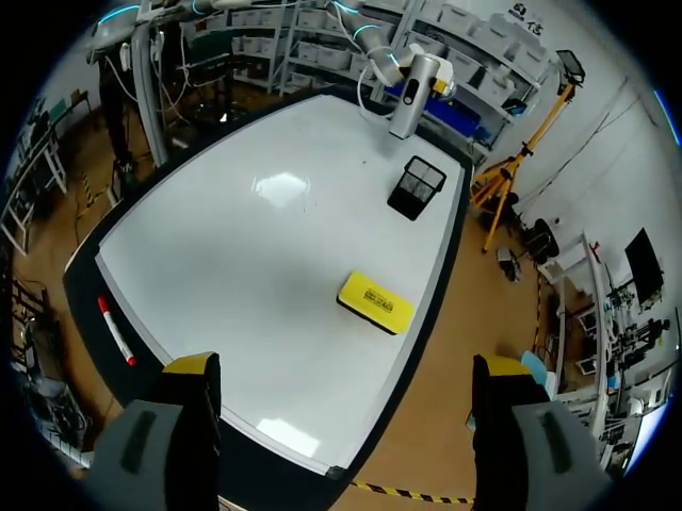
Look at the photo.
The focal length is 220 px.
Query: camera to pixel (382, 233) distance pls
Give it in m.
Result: 0.411
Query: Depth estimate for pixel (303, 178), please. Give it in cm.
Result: 43.1
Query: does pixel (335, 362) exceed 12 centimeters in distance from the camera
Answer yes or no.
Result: yes
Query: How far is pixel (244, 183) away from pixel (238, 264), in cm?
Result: 17.7
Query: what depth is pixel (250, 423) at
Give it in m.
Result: 0.214
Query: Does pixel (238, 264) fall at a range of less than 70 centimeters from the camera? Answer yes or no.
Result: yes
